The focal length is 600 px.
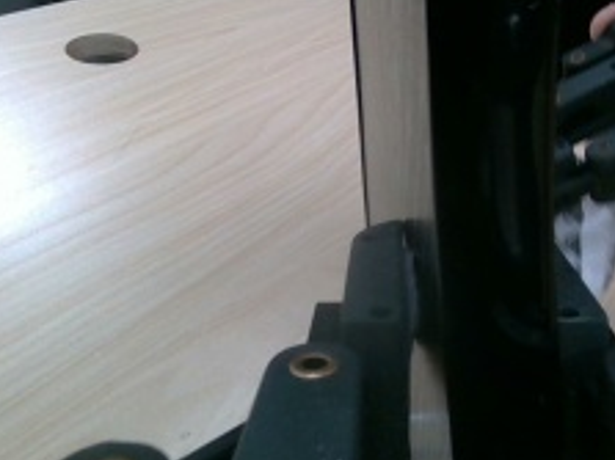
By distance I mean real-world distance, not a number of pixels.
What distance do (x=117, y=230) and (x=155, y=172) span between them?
51 mm

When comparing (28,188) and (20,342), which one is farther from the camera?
(28,188)

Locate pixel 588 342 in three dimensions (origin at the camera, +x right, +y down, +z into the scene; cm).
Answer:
(3.8, 1.5, 7.7)

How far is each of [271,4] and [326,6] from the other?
0.05 m

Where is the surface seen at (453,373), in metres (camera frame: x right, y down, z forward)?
(0.017, 0.017, 0.067)

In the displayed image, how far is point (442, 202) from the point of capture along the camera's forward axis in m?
0.06

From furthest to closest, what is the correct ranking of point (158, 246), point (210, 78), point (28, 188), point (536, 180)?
1. point (210, 78)
2. point (28, 188)
3. point (158, 246)
4. point (536, 180)

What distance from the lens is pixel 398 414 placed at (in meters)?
0.08

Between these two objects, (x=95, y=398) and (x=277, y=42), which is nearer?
(x=95, y=398)

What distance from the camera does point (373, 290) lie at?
0.282 feet

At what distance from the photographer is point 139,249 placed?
314 millimetres

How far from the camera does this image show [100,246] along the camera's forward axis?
0.31 meters

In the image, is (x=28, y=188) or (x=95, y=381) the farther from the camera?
(x=28, y=188)

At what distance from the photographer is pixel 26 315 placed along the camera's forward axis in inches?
11.01

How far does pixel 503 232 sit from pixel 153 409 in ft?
0.70

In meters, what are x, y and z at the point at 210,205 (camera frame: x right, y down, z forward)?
(-0.052, -0.014, 0.345)

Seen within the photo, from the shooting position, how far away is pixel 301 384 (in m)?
0.07

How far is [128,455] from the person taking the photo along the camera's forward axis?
65 millimetres

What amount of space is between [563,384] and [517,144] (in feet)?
0.11

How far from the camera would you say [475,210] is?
63mm

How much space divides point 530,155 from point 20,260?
0.953 feet

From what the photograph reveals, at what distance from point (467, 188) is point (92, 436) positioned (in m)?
0.22

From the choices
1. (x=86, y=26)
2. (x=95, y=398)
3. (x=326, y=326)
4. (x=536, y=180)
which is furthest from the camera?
(x=86, y=26)
